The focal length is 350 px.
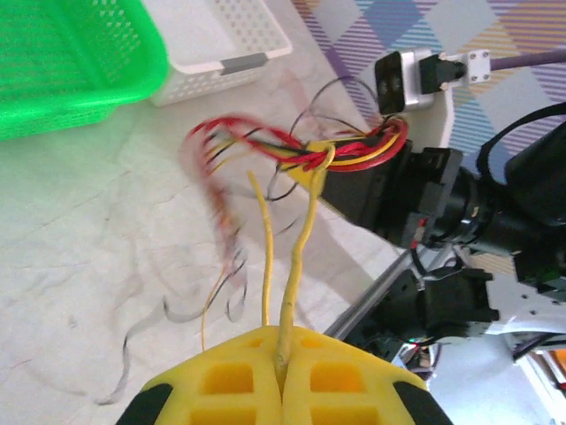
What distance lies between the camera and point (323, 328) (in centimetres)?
44.7

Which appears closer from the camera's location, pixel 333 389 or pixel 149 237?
pixel 333 389

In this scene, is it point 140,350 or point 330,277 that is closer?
point 140,350

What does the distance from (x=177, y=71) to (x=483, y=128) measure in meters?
0.551

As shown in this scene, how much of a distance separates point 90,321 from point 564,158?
0.373m

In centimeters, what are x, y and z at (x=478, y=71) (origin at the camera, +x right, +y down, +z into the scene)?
(12.8, -9.1, 22.0)

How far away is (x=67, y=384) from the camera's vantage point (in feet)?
0.919

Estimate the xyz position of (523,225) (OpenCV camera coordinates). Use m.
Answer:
(0.178, 0.008, 0.249)

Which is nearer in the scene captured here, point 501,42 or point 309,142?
point 309,142

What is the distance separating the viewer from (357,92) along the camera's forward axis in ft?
2.501

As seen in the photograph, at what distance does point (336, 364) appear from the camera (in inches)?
2.80

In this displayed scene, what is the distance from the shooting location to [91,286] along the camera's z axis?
1.036ft

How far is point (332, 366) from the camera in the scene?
71 millimetres

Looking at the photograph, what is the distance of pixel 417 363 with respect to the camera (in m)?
0.518

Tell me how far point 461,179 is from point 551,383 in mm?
769

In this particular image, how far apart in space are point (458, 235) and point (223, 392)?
0.738ft

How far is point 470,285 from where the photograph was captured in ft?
1.339
